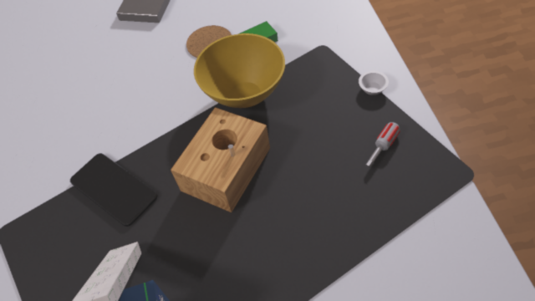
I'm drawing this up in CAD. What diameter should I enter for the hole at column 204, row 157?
Roughly 0.6 inches

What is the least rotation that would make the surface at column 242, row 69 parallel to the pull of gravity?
Roughly 40°

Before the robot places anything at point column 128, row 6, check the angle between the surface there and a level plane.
Roughly 0°

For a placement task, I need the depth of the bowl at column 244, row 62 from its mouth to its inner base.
Roughly 2.9 inches

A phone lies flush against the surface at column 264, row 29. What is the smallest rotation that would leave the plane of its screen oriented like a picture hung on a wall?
Roughly 90°

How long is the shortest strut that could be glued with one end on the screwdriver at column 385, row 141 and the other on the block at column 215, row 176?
Roughly 6.3 inches

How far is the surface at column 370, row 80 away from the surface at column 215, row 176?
Roughly 13.6 inches

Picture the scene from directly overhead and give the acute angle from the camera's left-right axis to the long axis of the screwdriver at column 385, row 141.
Roughly 55°

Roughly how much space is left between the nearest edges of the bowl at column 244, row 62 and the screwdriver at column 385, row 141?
Roughly 7.3 inches

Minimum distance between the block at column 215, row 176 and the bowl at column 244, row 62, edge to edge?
Roughly 0.5 inches

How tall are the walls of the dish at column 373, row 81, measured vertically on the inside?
Roughly 0.6 inches

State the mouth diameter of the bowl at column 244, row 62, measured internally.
Roughly 5.9 inches

